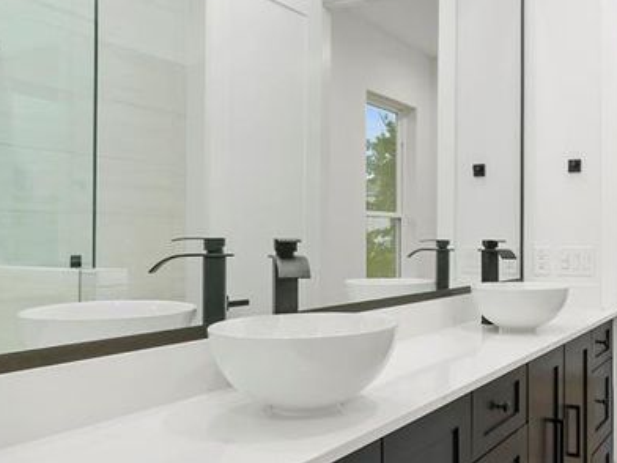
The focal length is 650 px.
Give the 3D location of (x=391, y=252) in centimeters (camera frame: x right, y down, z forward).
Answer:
(25, 6, 190)

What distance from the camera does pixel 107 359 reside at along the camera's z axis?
112 centimetres

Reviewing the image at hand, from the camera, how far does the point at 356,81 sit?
1807 millimetres

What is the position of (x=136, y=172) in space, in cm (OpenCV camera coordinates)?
(-27, -10, 118)

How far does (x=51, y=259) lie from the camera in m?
1.07

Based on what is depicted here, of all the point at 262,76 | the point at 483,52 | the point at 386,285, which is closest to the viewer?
the point at 262,76

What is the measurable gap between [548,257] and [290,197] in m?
1.48

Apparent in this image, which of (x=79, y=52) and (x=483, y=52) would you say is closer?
(x=79, y=52)

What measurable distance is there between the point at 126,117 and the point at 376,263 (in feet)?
2.86

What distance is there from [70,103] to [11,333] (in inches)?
13.7

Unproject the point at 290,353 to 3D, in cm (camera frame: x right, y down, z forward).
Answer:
(-2, 18, 96)

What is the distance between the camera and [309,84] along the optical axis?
163 centimetres

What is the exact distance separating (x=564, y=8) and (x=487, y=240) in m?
1.07

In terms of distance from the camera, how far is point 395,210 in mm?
1934

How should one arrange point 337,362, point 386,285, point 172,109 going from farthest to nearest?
point 386,285, point 172,109, point 337,362

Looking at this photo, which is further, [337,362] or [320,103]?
[320,103]

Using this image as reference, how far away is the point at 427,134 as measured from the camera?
2089 mm

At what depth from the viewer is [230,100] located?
137 cm

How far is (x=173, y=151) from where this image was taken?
4.04 ft

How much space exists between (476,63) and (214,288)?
4.81ft

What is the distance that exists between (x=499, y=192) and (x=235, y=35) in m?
1.41

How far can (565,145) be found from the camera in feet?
8.31

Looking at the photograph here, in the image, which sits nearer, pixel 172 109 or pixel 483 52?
pixel 172 109
